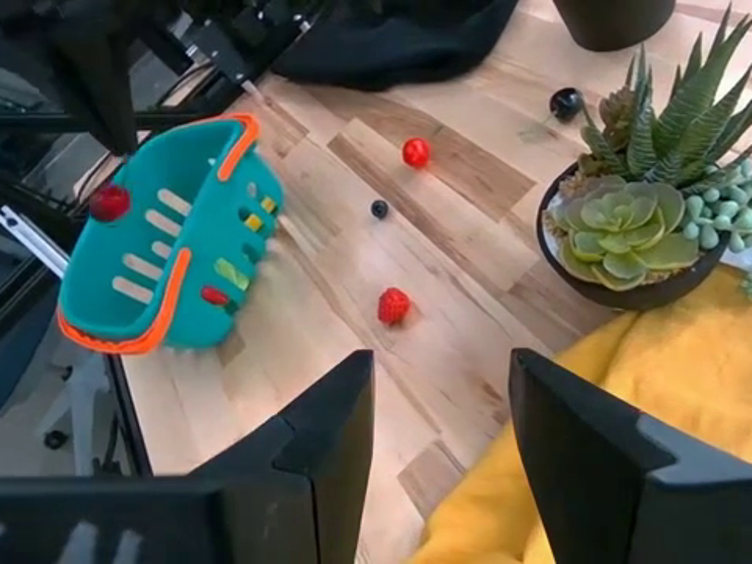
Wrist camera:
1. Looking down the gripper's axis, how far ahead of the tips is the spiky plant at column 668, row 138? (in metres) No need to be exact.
Along the tool axis, the spiky plant at column 668, row 138 sits beyond the tool tip by 0.16 metres.
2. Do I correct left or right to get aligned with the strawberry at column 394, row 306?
The lateral correction needed for the strawberry at column 394, row 306 is to the left.
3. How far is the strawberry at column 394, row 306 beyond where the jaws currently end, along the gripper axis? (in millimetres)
The gripper's remaining advance to be level with the strawberry at column 394, row 306 is 256 millimetres.
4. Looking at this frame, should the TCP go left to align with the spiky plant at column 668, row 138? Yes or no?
no
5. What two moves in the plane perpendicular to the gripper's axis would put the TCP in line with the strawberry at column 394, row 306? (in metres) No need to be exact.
The sideways and vertical offset from the gripper's axis to the strawberry at column 394, row 306 is 0.02 metres left and 0.10 metres down.
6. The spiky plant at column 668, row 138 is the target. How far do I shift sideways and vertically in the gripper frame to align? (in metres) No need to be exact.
The sideways and vertical offset from the gripper's axis to the spiky plant at column 668, row 138 is 0.12 metres right and 0.04 metres up.
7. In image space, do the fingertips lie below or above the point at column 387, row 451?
The fingertips appear above the point at column 387, row 451 in the image.
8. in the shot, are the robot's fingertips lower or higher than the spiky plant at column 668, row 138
In the shot, the robot's fingertips appear lower than the spiky plant at column 668, row 138.
